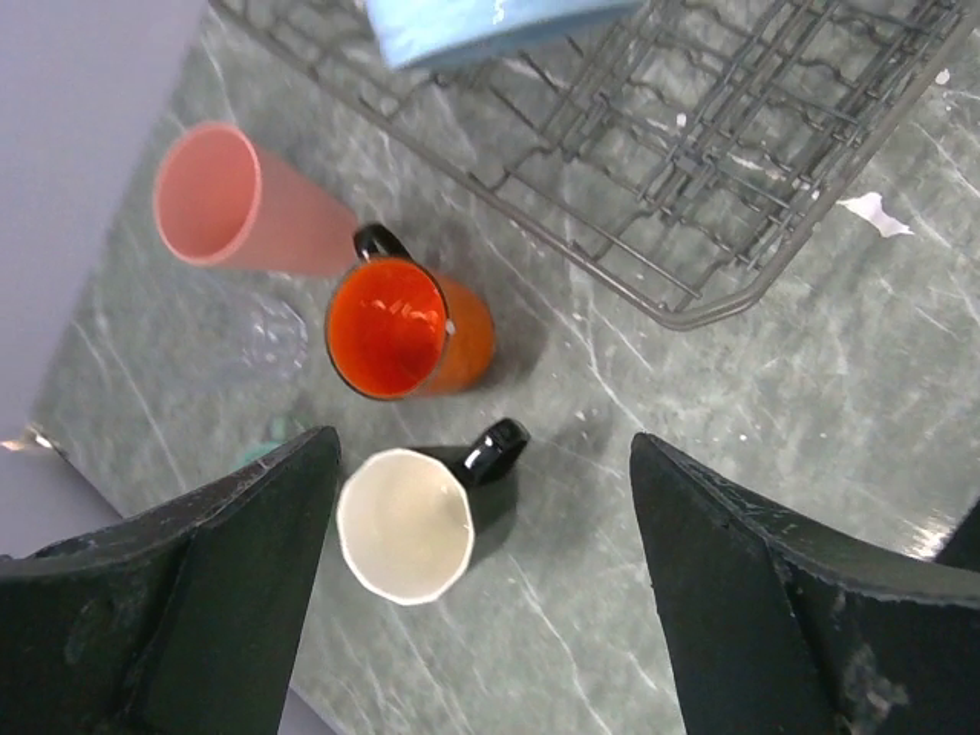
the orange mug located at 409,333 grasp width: 10.8cm
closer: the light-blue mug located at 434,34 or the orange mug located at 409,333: the light-blue mug
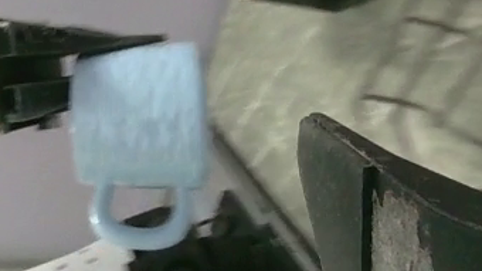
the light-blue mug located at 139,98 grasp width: 8.4cm
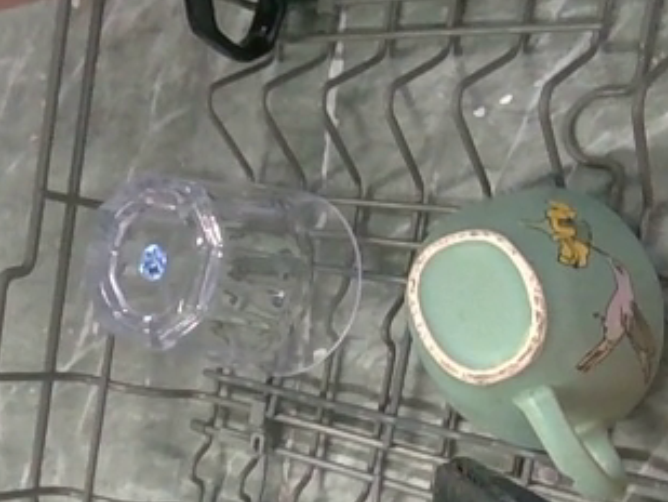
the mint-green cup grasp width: 8.7cm
